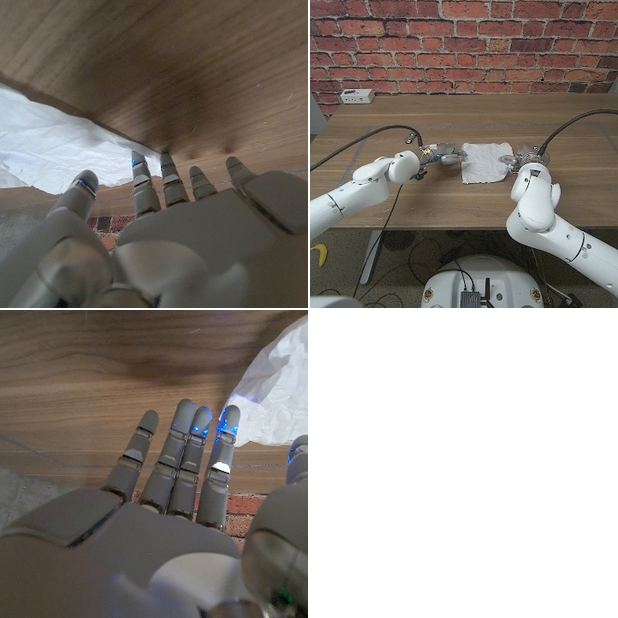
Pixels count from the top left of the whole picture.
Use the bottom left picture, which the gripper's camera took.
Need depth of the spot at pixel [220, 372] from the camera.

17.7cm

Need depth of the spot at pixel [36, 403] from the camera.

29.1cm

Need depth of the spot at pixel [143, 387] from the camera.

21.8cm

